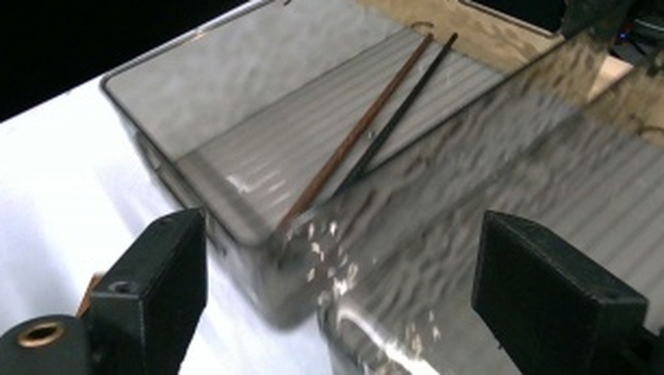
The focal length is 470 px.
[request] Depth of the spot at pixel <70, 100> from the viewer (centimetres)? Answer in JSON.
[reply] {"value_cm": 36.7}
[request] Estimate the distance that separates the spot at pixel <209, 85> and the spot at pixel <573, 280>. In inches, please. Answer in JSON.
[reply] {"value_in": 10.4}
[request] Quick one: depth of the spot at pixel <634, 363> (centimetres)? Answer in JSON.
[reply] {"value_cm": 6.9}
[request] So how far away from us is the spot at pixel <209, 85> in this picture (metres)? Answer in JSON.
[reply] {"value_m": 0.300}
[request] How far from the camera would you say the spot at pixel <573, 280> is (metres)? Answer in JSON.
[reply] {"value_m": 0.076}
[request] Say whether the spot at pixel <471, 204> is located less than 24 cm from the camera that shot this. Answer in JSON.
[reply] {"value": true}
